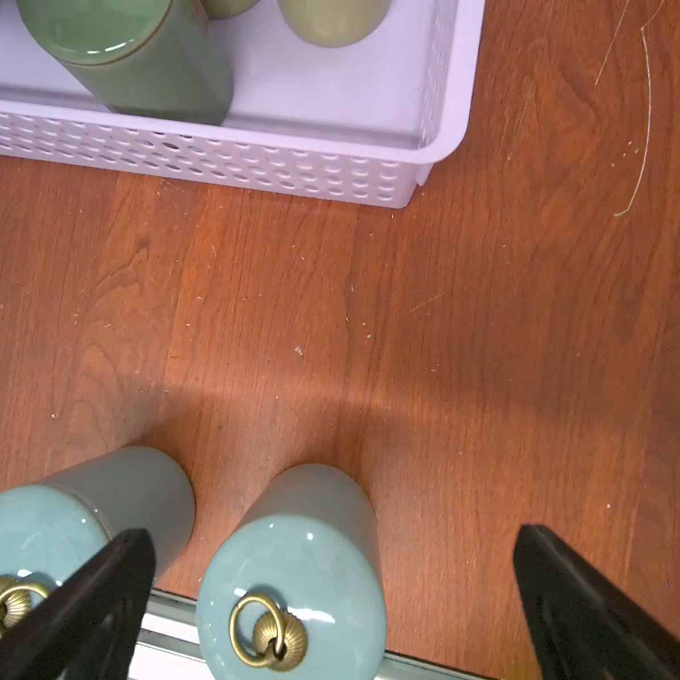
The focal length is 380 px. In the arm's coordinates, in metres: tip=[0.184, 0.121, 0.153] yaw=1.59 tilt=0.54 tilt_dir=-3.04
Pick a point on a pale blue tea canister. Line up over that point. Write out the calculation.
Pale blue tea canister: at (292, 617)
Where the gripper would land: (351, 441)
Gap right in the picture ≈ -0.020 m
Gap up in the picture ≈ -0.045 m
Picture right, in the arm's axes = (cos(yaw), sin(yaw)) = (cos(1.59), sin(1.59)) = (-0.019, 1.000)
Picture up, in the arm's axes = (-sin(yaw), cos(yaw)) = (-1.000, -0.019)
Move = gap right * picture right + gap up * picture up = -0.020 * (-0.019, 1.000) + (-0.045) * (-1.000, -0.019) = (0.045, -0.019) m
Target = tip + move = (0.184, 0.121) + (0.045, -0.019) = (0.229, 0.102) m
Length of the move = sqrt(0.045^2 + (-0.019)^2) = 0.049 m
Lined up before moving (within 0.02 m)? 0.049 >= 0.02, so no
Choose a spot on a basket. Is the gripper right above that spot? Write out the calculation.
Basket: at (340, 126)
Where the gripper would land: (351, 441)
Gap right in the picture ≈ -0.006 m
Gap up in the picture ≈ 0.188 m
Picture right, in the arm's axes = (cos(yaw), sin(yaw)) = (cos(1.59), sin(1.59)) = (-0.019, 1.000)
Picture up, in the arm's axes = (-sin(yaw), cos(yaw)) = (-1.000, -0.019)
Move = gap right * picture right + gap up * picture up = -0.006 * (-0.019, 1.000) + 0.188 * (-1.000, -0.019) = (-0.188, -0.010) m
Target = tip + move = (0.184, 0.121) + (-0.188, -0.010) = (-0.004, 0.111) m
Length of the move = sqrt((-0.188)^2 + (-0.010)^2) = 0.188 m
Lined up (within 0.02 m)? 0.188 >= 0.02, so no
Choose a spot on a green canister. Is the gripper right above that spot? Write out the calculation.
Green canister: at (140, 50)
Where the gripper would land: (351, 441)
Gap right in the picture ≈ -0.096 m
Gap up in the picture ≈ 0.179 m
Picture right, in the arm's axes = (cos(yaw), sin(yaw)) = (cos(1.59), sin(1.59)) = (-0.019, 1.000)
Picture up, in the arm's axes = (-sin(yaw), cos(yaw)) = (-1.000, -0.019)
Move = gap right * picture right + gap up * picture up = -0.096 * (-0.019, 1.000) + 0.179 * (-1.000, -0.019) = (-0.177, -0.099) m
Target = tip + move = (0.184, 0.121) + (-0.177, -0.099) = (0.007, 0.022) m
Length of the move = sqrt((-0.177)^2 + (-0.099)^2) = 0.203 m
Lined up (within 0.02 m)? 0.203 >= 0.02, so no
